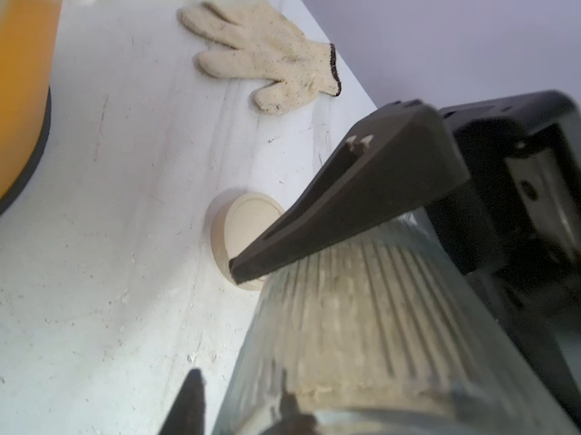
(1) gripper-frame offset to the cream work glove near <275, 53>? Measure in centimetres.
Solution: Go 3.8 cm right, 5.1 cm up and 36.2 cm forward.
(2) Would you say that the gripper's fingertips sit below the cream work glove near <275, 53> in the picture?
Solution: Yes.
